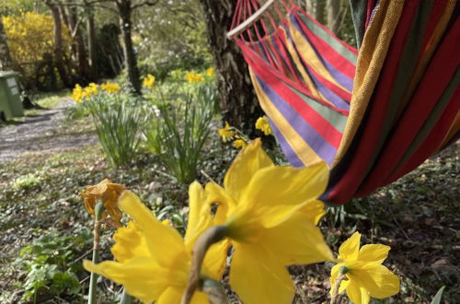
In this image, the depth of the daffodil petal at (x=282, y=192) is roughly 24.2 centimetres.
The distance from the camera to the spot at pixel (x=173, y=246) is 24.2 centimetres.
The 3D distance between the spot at pixel (x=258, y=253) and the daffodil petal at (x=282, y=192) comes to 2.8 centimetres.
